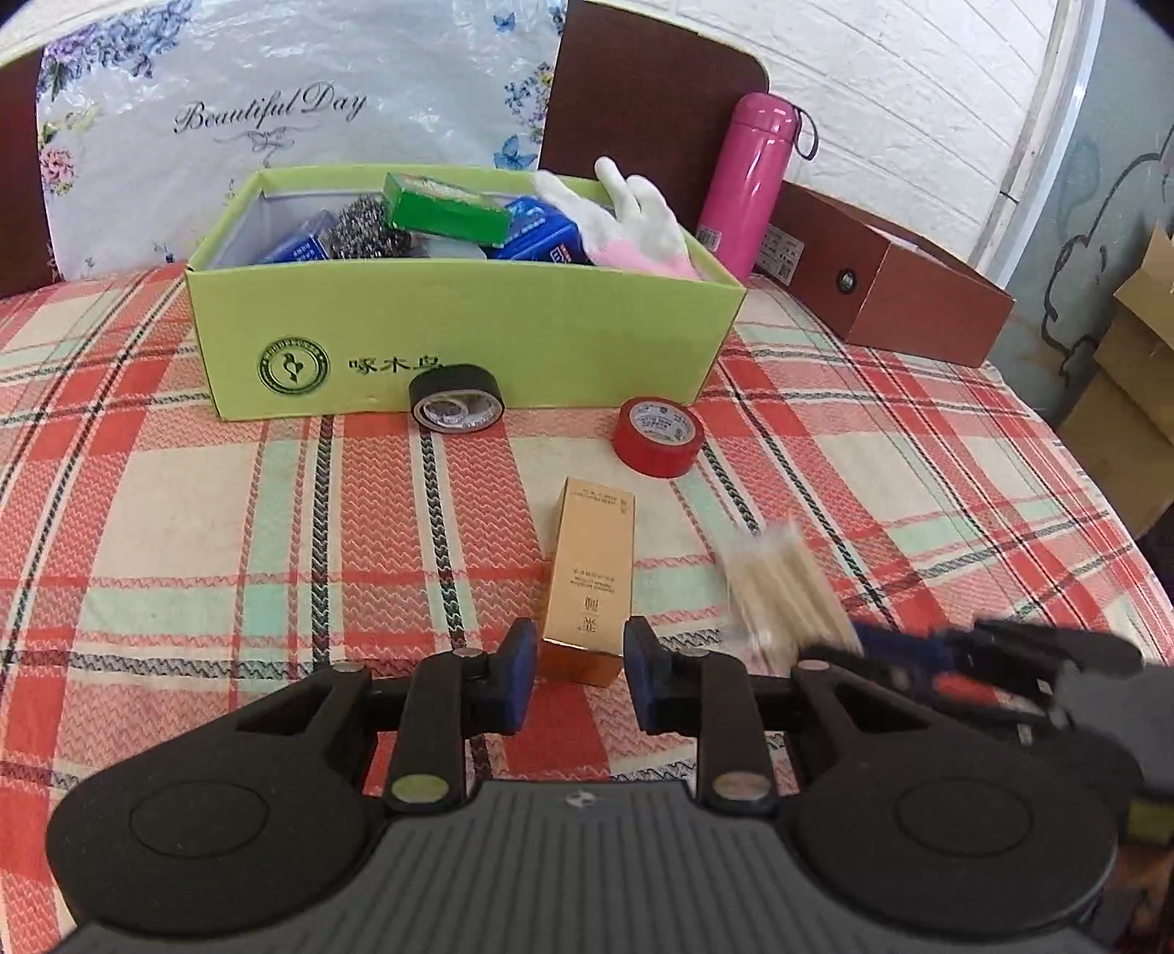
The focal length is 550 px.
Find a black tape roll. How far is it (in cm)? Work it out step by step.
Pixel: (458, 398)
Edge pixels: (411, 405), (500, 394)
Span in pixels = sqrt((500 - 411)^2 + (405 - 394)^2) = 90 px
True span ≈ 4.4 cm
Distance from the camera = focal length * true span / span in pixels = 550 * 4.4 / 90 = 26.9 cm
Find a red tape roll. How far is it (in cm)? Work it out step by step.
Pixel: (658, 435)
Edge pixels: (617, 424), (699, 451)
Span in pixels = sqrt((699 - 617)^2 + (451 - 424)^2) = 86 px
True span ≈ 4.4 cm
Distance from the camera = focal length * true span / span in pixels = 550 * 4.4 / 86 = 28.1 cm
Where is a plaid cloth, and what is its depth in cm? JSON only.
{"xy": [185, 561], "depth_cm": 18.1}
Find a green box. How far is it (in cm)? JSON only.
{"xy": [295, 339], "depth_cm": 21.7}
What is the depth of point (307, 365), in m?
0.230
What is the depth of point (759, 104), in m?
0.380
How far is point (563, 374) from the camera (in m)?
0.282
